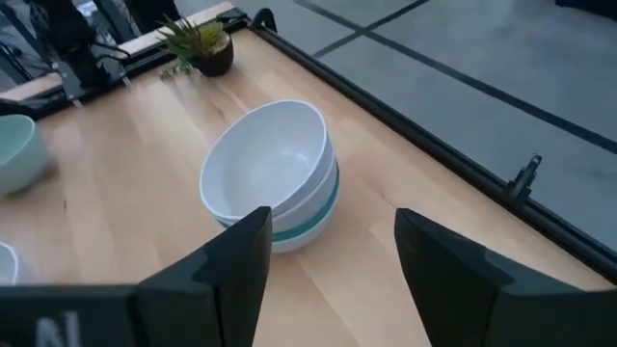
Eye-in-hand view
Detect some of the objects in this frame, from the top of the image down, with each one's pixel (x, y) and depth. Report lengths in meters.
1. potted succulent plant: [207, 48], 0.610 m
2. teal bowl: [24, 154], 0.477 m
3. white bowl: [274, 156], 0.382 m
4. white bowl: [312, 203], 0.302 m
5. white bowl: [308, 236], 0.331 m
6. teal bowl: [297, 237], 0.323 m
7. white bowl: [13, 271], 0.372 m

